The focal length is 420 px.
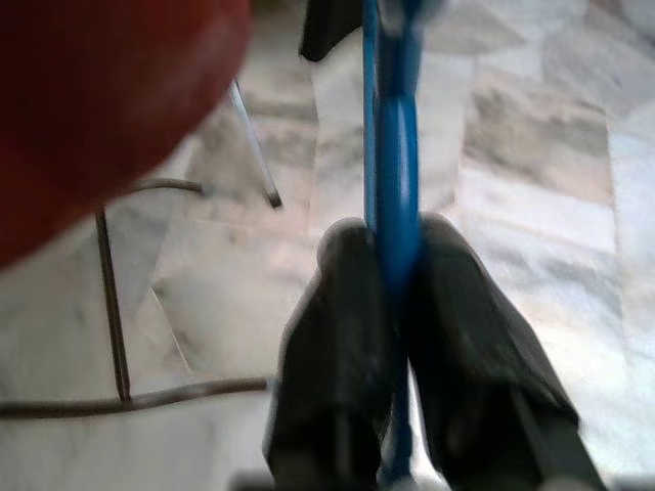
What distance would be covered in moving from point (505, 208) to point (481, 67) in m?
0.447

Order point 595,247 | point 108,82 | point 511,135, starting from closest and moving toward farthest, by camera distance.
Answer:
point 108,82, point 595,247, point 511,135

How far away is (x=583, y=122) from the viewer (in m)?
0.942

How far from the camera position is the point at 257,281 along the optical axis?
31.52 inches

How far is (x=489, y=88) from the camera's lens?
1.024 meters

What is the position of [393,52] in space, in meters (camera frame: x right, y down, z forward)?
(0.011, -0.032, 0.070)

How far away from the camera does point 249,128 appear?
32.29 inches

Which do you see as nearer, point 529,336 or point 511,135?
point 529,336

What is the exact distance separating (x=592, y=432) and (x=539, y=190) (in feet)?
1.501

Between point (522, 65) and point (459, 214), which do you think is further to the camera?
point (522, 65)

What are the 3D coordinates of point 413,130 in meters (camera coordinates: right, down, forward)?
(0.016, -0.021, 0.079)

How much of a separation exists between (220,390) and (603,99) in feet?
3.418

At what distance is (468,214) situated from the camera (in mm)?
842

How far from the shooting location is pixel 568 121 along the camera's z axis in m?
0.946

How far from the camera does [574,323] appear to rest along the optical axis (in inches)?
28.09

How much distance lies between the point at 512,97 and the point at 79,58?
1.080 m

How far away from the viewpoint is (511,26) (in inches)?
45.33

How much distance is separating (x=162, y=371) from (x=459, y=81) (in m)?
0.943

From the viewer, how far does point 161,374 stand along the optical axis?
0.726 metres

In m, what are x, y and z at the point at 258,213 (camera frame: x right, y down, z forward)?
(-0.147, -0.060, 0.881)

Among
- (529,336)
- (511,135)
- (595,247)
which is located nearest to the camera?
(529,336)

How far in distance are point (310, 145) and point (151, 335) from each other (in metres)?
0.529

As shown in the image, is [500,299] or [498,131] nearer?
[500,299]
